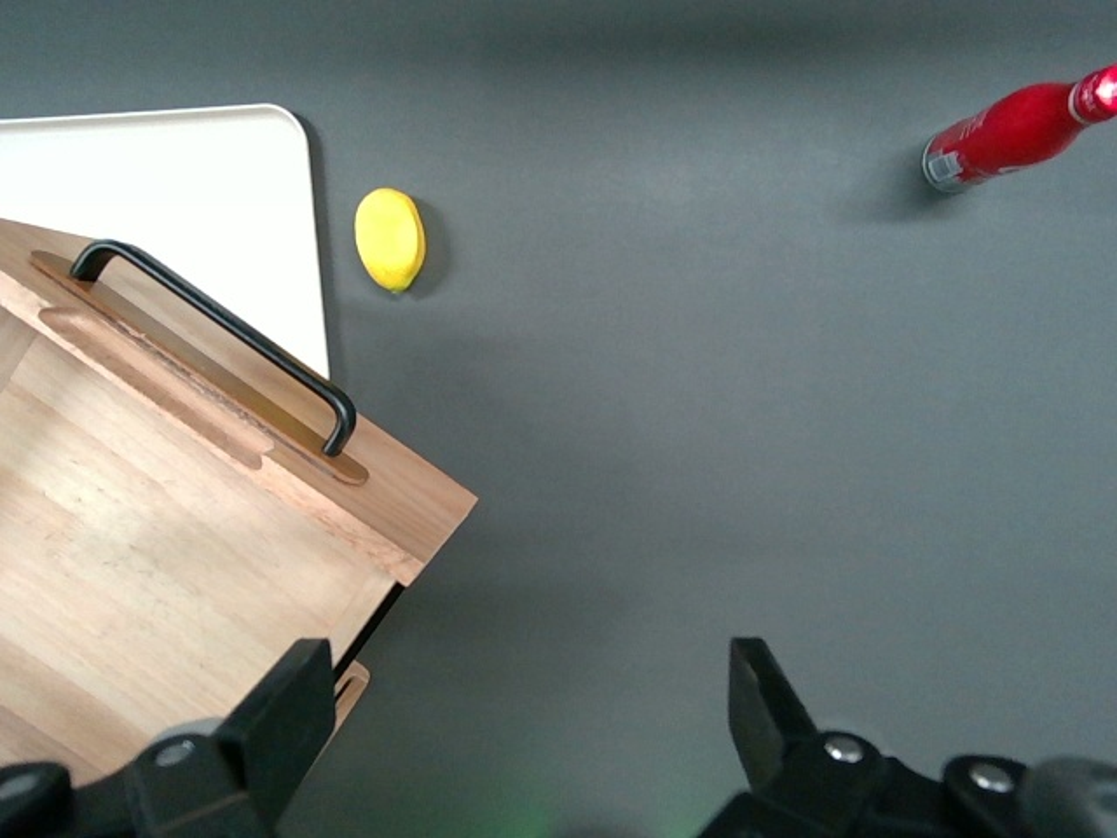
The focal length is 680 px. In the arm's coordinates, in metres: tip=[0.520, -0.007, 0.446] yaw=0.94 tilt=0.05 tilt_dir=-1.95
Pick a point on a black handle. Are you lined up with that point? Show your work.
Black handle: pixel (98, 254)
Going straight down, the gripper lands at: (584, 405)
Error right in the image ≈ -0.227 m
Error up in the image ≈ 0.113 m
Image right, in the arm's axes = (cos(yaw), sin(yaw)) = (cos(0.94), sin(0.94)) = (0.590, 0.808)
Image up, in the arm's axes = (-sin(yaw), cos(yaw)) = (-0.808, 0.590)
Move = error right · image right + error up · image up = -0.227 · (0.590, 0.808) + 0.113 · (-0.808, 0.590) = (-0.225, -0.117) m
Goal = tip + move = (0.520, -0.007) + (-0.225, -0.117) = (0.295, -0.124) m
Length of the move = √((-0.225)² + (-0.117)²) = 0.254 m
Lined up (within 0.02 m)? 0.254 ≥ 0.02, so no
